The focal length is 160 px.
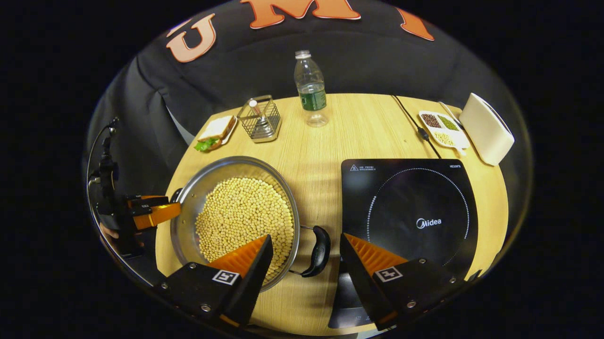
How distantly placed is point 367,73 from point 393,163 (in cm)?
43.8

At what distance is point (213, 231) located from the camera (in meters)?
0.227

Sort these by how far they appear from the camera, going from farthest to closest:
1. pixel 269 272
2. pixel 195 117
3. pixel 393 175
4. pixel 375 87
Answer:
pixel 195 117
pixel 375 87
pixel 393 175
pixel 269 272

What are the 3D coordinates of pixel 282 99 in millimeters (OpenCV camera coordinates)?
(-74, -316, 504)

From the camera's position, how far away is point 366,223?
178mm

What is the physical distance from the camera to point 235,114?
1.686 ft

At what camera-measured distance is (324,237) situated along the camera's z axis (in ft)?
0.535

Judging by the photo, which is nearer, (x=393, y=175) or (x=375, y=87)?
(x=393, y=175)

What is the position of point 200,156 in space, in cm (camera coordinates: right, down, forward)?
(-31.9, -5.9, 39.3)

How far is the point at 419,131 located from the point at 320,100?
0.827ft

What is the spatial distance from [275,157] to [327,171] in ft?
0.408

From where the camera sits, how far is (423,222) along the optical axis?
0.152 meters

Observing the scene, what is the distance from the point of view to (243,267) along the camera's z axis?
0.272 feet

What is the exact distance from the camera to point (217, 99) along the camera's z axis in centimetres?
59.2

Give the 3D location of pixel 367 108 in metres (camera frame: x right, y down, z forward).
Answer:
(0.190, -0.214, 0.376)

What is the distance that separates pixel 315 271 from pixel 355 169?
0.571ft

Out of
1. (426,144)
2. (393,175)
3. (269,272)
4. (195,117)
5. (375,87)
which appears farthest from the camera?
(195,117)

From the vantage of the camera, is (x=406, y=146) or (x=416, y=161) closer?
(x=416, y=161)

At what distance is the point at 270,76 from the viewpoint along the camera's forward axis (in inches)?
18.46

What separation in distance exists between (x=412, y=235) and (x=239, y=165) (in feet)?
0.970

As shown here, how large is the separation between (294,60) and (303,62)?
26.7cm

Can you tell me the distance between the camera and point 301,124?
38.4cm
